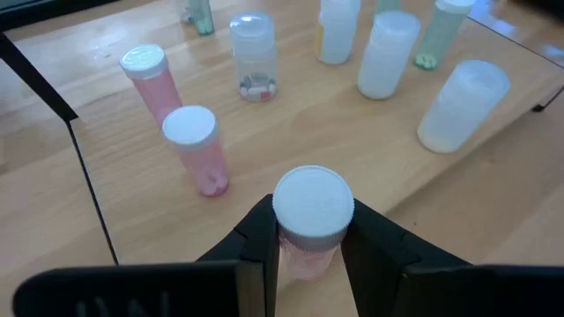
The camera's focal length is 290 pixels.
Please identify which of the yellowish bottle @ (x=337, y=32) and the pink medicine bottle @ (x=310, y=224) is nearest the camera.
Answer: pink medicine bottle
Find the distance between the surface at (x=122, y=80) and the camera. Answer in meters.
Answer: 0.312
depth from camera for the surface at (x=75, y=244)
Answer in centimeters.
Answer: 21.0
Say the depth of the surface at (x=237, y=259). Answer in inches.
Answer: 2.4
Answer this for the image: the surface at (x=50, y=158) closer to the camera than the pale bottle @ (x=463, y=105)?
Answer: no
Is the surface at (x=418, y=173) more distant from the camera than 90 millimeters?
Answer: yes
